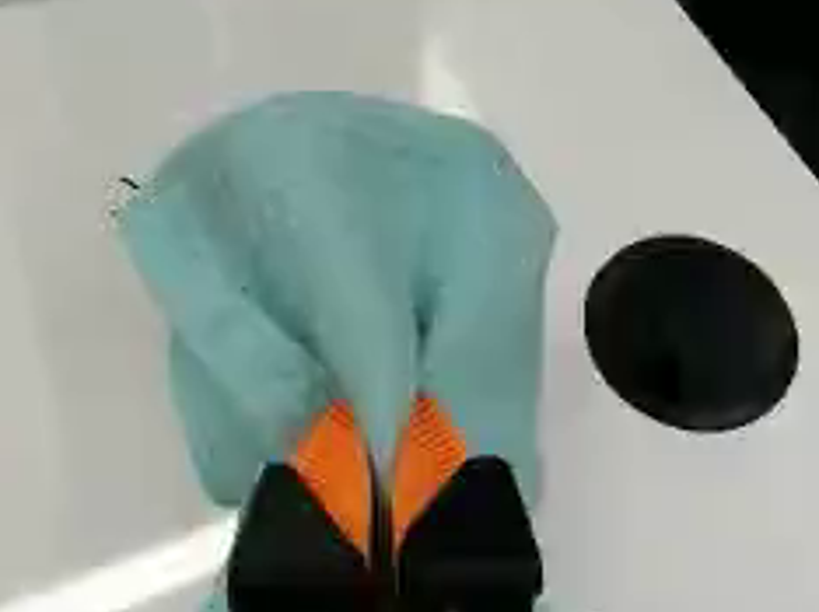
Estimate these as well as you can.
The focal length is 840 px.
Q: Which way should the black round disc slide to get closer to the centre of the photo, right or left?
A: left
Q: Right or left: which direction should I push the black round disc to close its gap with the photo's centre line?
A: left
